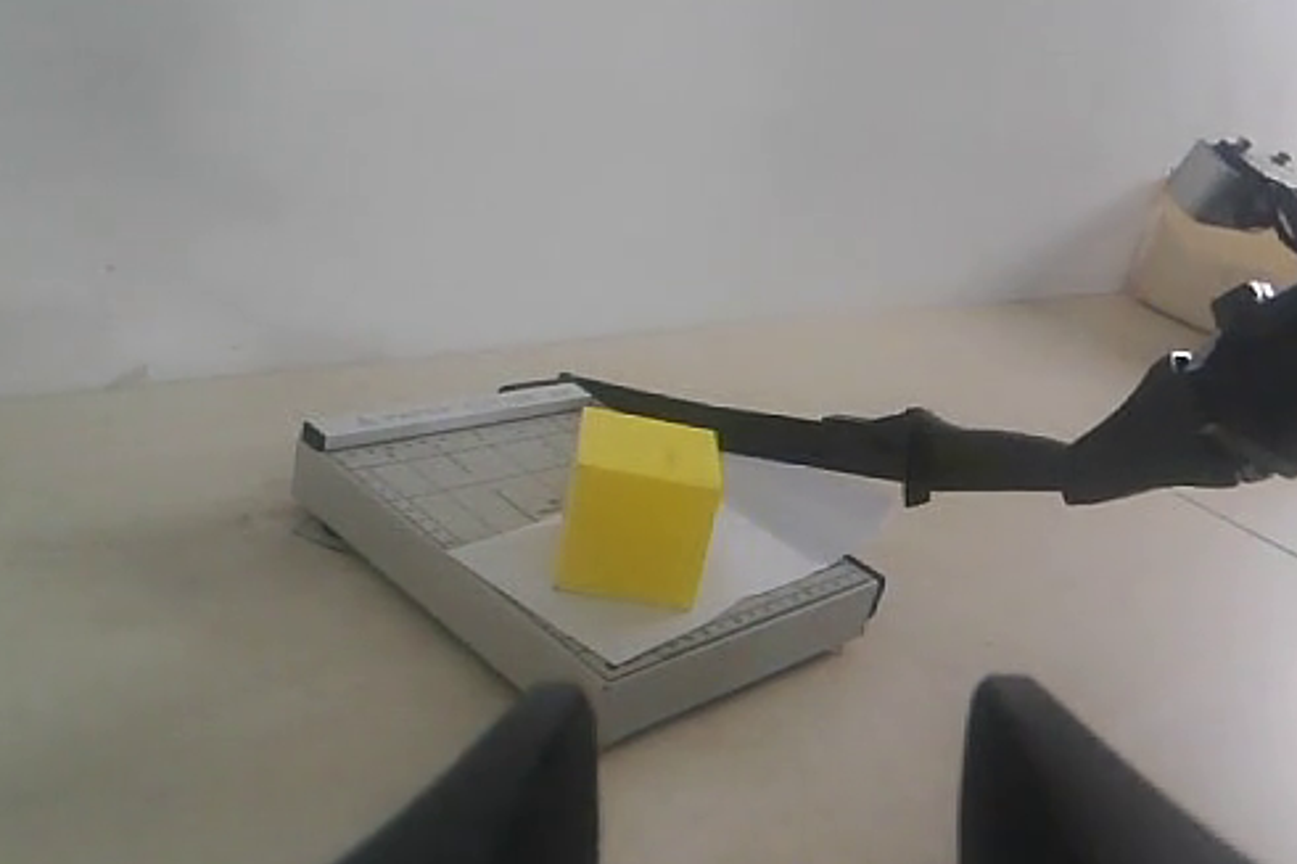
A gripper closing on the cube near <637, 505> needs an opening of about 6.3 cm.
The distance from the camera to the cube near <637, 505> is 52.1 cm.
